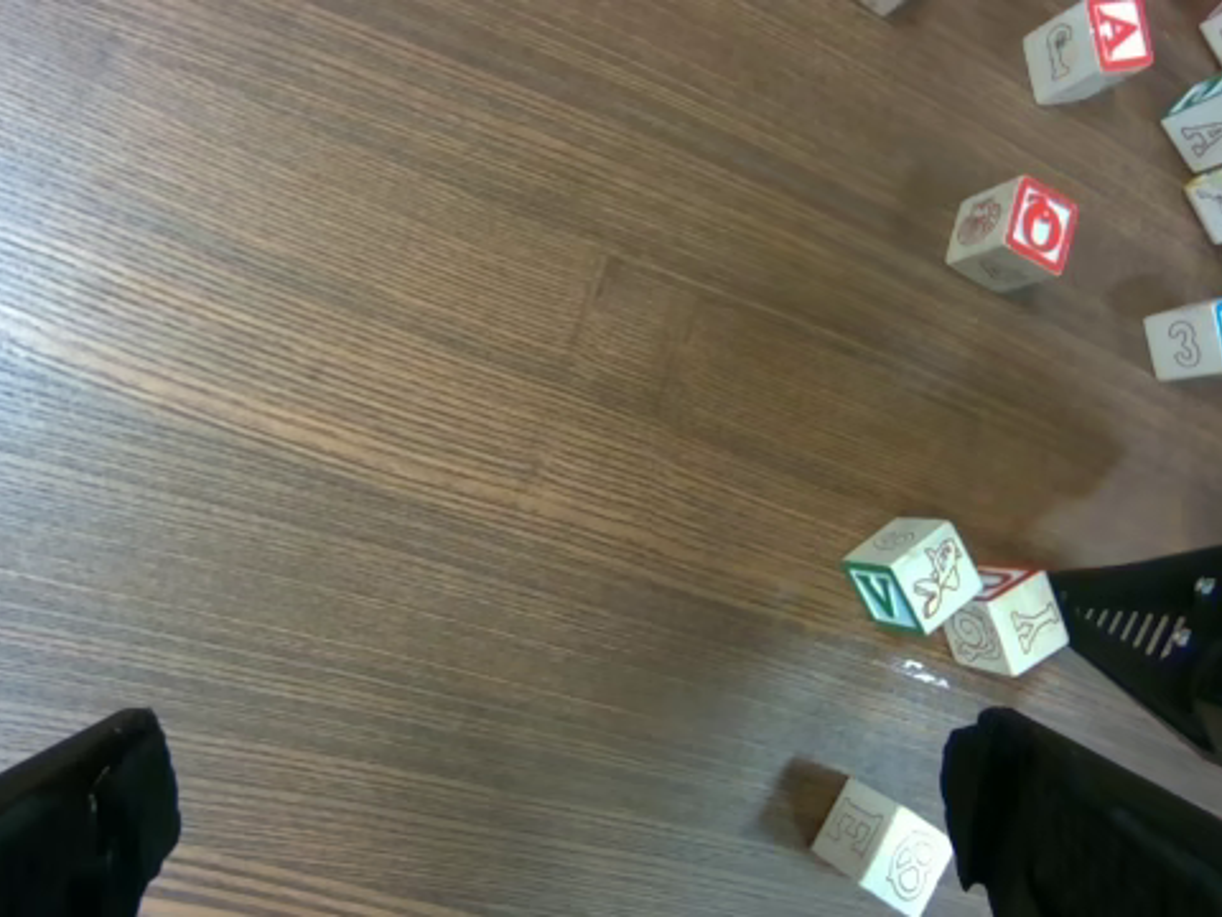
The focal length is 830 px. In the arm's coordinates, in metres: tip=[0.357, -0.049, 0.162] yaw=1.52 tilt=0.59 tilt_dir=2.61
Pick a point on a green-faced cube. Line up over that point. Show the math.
Green-faced cube: at (912, 571)
Going straight down, the gripper lands at: (400, 599)
Offset right in the image ≈ 0.171 m
Offset up in the image ≈ 0.009 m
Image right, in the arm's axes = (cos(yaw), sin(yaw)) = (cos(1.52), sin(1.52)) = (0.051, 0.999)
Image up, in the arm's axes = (-sin(yaw), cos(yaw)) = (-0.999, 0.051)
Move = offset right · image right + offset up · image up = 0.171 · (0.051, 0.999) + 0.009 · (-0.999, 0.051) = (0.000, 0.171) m
Goal = tip + move = (0.357, -0.049) + (0.000, 0.171) = (0.357, 0.122) m
Length of the move = √(0.000² + 0.171²) = 0.171 m
Lined up before the move (within 0.02 m)? 0.171 ≥ 0.02, so no
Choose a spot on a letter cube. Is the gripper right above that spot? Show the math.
Letter cube: at (1207, 334)
Going straight down, the gripper lands at: (400, 599)
Offset right in the image ≈ 0.323 m
Offset up in the image ≈ 0.104 m
Image right, in the arm's axes = (cos(yaw), sin(yaw)) = (cos(1.52), sin(1.52)) = (0.051, 0.999)
Image up, in the arm's axes = (-sin(yaw), cos(yaw)) = (-0.999, 0.051)
Move = offset right · image right + offset up · image up = 0.323 · (0.051, 0.999) + 0.104 · (-0.999, 0.051) = (-0.087, 0.328) m
Goal = tip + move = (0.357, -0.049) + (-0.087, 0.328) = (0.270, 0.279) m
Length of the move = √((-0.087)² + 0.328²) = 0.339 m
Lined up (within 0.02 m)? 0.339 ≥ 0.02, so no
